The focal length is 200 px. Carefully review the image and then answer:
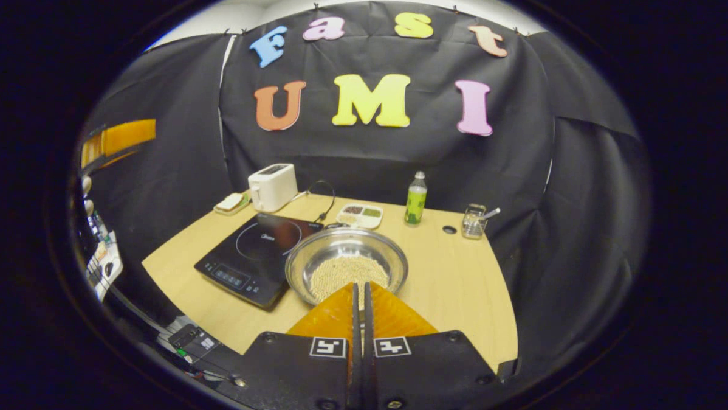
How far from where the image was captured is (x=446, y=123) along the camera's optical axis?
74.4 centimetres

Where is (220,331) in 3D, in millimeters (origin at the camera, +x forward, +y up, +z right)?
(242, -307, -305)

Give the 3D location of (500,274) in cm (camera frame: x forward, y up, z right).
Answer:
(44.5, -23.3, 41.2)

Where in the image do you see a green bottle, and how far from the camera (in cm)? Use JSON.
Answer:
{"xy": [415, 198], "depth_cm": 63.6}

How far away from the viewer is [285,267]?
14.94 inches

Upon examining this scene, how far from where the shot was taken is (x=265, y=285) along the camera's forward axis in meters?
0.35

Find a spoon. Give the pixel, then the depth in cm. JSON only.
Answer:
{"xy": [492, 213], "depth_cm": 57.7}

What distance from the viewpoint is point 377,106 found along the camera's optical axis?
794 millimetres

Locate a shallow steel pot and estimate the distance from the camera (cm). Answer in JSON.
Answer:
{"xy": [347, 263], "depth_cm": 48.8}

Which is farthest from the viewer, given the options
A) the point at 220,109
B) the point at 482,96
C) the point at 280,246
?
the point at 220,109

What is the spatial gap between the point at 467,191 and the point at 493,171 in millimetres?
178

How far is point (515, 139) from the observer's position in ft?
2.20

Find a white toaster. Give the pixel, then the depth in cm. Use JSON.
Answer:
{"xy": [271, 186], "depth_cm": 69.1}

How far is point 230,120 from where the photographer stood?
82.9 cm

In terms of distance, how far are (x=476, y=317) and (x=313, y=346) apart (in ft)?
1.47

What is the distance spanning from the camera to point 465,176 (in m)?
0.82

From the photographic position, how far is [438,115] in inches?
29.19

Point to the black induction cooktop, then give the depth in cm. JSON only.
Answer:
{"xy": [253, 252], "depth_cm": 43.9}

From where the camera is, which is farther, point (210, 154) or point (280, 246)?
point (210, 154)

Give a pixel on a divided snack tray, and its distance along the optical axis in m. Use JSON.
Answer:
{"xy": [360, 216], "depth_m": 0.721}

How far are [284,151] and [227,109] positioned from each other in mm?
490

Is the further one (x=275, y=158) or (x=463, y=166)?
(x=275, y=158)

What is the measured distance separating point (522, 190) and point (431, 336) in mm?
1055
